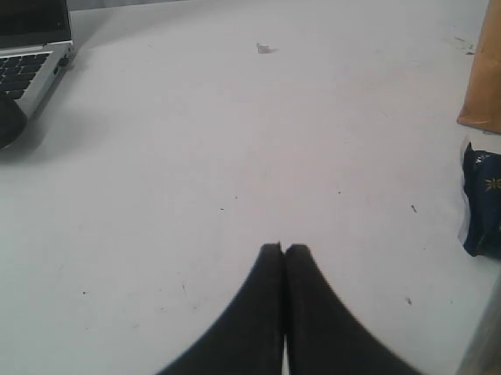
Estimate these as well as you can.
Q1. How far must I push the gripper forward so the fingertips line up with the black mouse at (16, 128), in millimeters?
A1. 280 millimeters

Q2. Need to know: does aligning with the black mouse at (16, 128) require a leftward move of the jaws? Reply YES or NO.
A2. YES

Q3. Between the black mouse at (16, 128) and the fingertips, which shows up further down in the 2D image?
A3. the fingertips

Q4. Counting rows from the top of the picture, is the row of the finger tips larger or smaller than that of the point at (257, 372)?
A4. smaller

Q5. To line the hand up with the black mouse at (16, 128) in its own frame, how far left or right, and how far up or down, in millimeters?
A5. left: 241 millimeters, down: 40 millimeters

